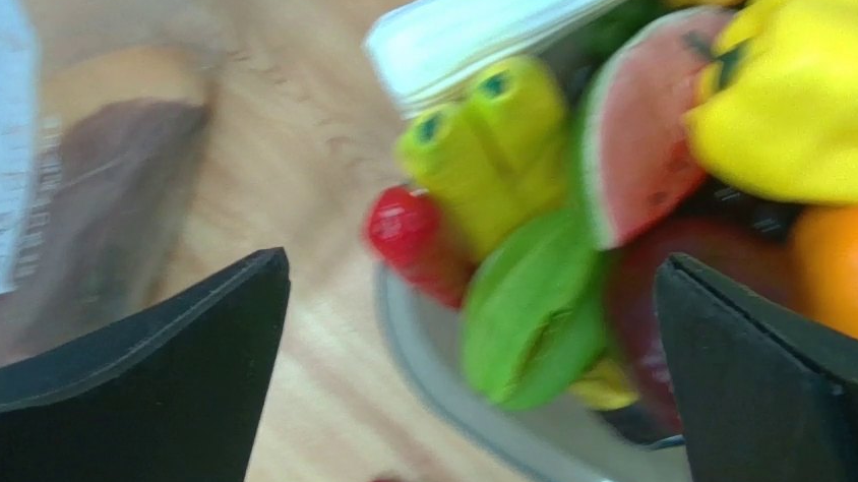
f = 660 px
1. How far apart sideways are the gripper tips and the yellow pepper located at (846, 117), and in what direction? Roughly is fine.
right 12 centimeters
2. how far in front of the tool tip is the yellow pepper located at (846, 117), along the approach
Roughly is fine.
about 7 centimeters
